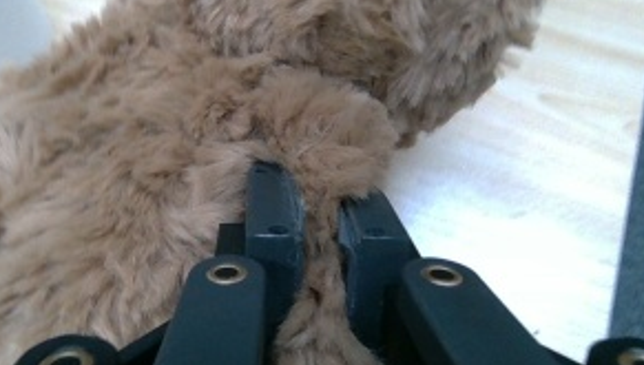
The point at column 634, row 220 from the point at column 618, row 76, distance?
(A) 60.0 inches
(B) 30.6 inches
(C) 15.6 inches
B
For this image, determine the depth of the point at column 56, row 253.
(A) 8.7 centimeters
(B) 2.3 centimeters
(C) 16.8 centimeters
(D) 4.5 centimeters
A
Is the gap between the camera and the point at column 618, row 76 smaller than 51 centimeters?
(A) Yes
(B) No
A
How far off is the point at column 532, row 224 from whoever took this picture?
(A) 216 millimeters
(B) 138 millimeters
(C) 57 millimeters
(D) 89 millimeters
A
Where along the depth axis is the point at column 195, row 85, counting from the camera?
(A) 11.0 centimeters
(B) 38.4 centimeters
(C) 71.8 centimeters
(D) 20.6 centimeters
A
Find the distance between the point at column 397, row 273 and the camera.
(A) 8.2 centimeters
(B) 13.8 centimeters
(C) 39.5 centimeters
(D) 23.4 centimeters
A
